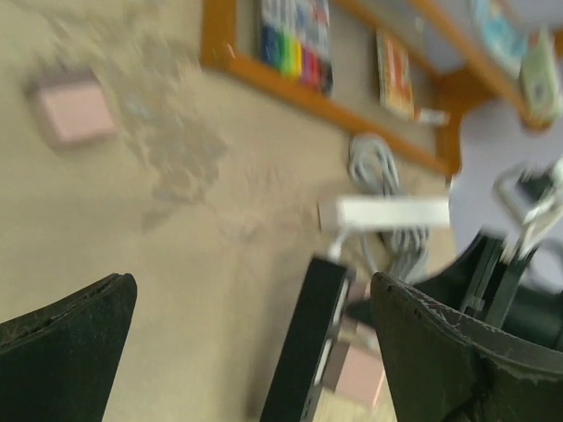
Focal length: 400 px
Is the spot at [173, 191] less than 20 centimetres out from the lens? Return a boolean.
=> false
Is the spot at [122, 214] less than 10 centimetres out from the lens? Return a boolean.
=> false
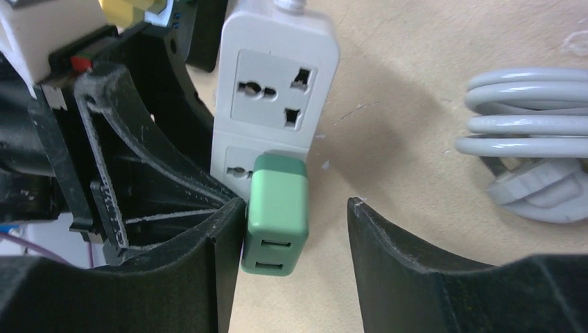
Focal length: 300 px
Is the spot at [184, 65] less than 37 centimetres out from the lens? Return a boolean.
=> true
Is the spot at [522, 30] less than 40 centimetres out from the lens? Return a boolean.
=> true
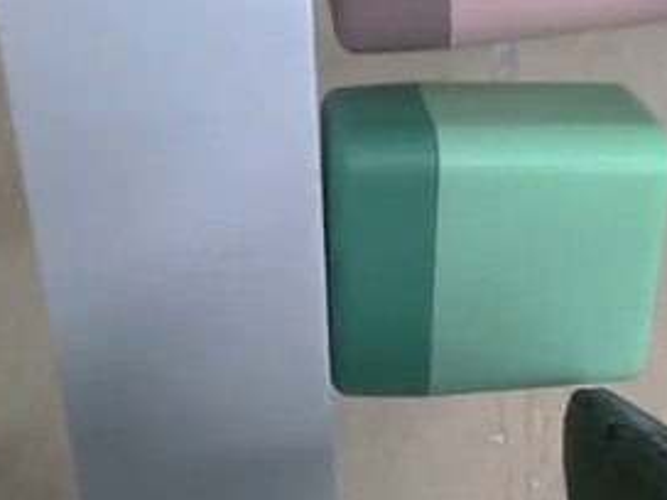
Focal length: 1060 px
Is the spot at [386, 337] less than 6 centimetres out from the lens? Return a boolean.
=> false
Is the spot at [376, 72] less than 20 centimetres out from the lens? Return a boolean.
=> false
